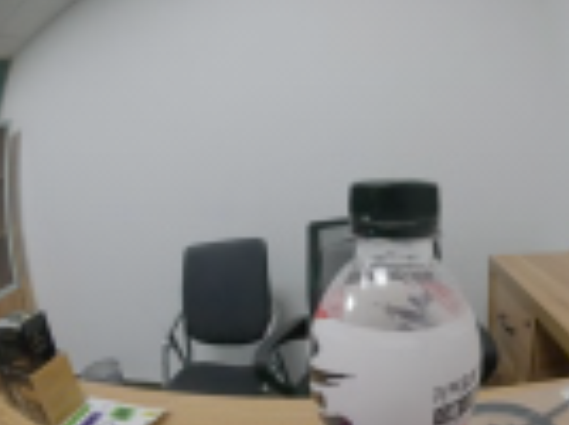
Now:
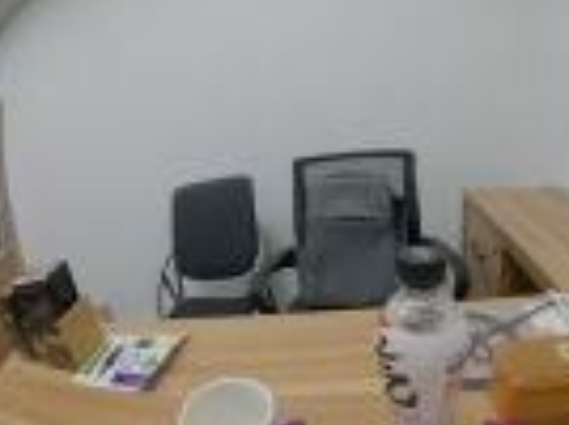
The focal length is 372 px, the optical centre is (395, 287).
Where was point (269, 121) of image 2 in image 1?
[286, 181]
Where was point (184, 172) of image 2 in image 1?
[196, 230]
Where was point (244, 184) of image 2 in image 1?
[256, 247]
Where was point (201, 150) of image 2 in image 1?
[216, 209]
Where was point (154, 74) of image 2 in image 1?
[170, 124]
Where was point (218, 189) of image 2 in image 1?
[230, 250]
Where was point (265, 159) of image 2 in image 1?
[281, 222]
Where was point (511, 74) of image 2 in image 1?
[536, 131]
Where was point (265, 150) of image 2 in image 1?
[281, 213]
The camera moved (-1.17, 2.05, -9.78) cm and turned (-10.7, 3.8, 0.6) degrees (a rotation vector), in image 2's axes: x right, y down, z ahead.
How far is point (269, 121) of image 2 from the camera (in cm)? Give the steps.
Match in image 1: (286, 181)
Lens distortion: too large to triangulate
Depth: about 140.6 cm
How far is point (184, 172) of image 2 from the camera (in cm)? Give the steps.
Match in image 1: (196, 230)
Lens distortion: too large to triangulate
Depth: about 144.8 cm
